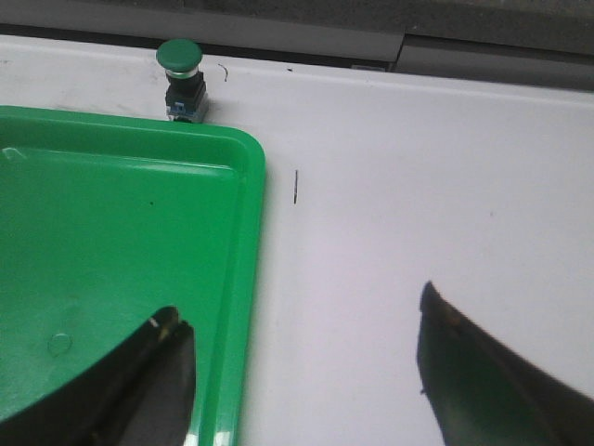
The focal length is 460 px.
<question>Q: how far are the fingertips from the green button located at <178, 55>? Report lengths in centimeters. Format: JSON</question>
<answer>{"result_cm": 32.9}</answer>
